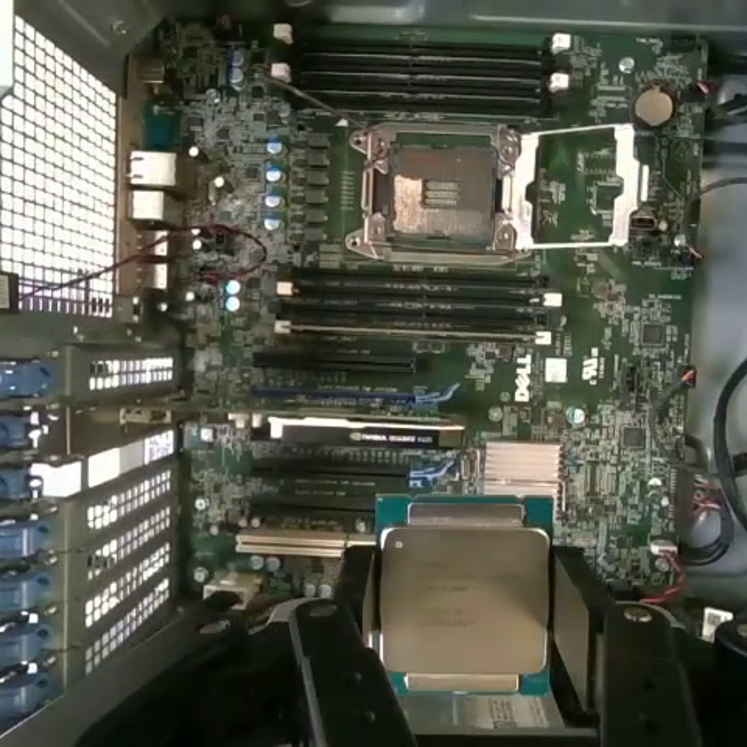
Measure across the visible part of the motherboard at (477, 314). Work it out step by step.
True size ~ 29.7 cm
Opposite edges: (160, 304), (690, 321)
Size in the image = sqrt((690 - 160)**2 + (321 - 304)**2) = 530 px
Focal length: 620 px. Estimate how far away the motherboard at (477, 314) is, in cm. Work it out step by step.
Distance = focal length * true size / size in the image = 620 * 29.7 / 530 = 34.7 cm
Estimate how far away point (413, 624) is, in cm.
15.7
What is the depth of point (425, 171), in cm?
33.8
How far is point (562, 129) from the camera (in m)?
0.338
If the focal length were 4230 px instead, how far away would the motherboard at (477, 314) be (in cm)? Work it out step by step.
Distance = focal length * true size / size in the image = 4230 * 29.7 / 530 = 237.0 cm
